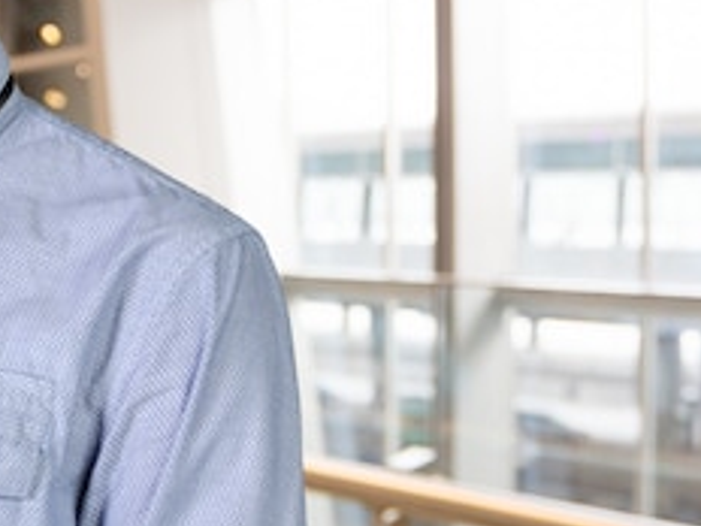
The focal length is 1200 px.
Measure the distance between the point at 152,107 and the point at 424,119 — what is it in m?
2.14

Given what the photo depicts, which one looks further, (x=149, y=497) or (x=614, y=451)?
(x=614, y=451)

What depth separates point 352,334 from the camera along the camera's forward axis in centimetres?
775

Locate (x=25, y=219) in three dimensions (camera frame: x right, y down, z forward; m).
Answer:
(-0.22, -0.03, 0.78)

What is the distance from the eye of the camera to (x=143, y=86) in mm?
5617

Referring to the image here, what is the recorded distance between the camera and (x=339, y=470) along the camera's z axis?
69.7 inches

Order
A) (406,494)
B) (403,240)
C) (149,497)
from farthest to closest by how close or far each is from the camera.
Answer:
1. (403,240)
2. (406,494)
3. (149,497)

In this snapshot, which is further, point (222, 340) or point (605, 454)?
point (605, 454)

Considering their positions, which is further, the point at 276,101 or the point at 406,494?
the point at 276,101

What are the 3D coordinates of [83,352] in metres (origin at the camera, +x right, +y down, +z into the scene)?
(-0.17, 0.06, 0.73)

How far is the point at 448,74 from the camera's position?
664 cm

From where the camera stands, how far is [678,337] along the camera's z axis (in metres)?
6.81

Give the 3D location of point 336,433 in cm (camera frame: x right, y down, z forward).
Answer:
(-11, 113, 802)

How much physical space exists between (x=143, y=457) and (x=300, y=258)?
7.30m

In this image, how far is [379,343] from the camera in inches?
304

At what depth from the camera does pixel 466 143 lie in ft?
22.2

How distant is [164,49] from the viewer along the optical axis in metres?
5.94

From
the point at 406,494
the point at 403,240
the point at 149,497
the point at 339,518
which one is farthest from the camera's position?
the point at 403,240

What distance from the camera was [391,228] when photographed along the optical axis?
782 cm

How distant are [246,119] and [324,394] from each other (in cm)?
200

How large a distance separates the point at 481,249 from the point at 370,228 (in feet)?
3.82

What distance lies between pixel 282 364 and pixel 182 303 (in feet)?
0.27

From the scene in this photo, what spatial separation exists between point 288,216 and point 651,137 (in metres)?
2.12
